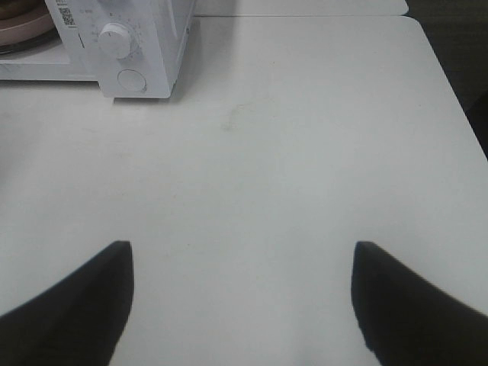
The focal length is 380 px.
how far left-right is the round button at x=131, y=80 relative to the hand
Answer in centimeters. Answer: Left: 13.9 centimetres
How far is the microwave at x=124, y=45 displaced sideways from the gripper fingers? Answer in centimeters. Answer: Left: 13.0 centimetres
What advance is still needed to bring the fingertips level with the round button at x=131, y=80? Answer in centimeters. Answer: Around 41.2 centimetres
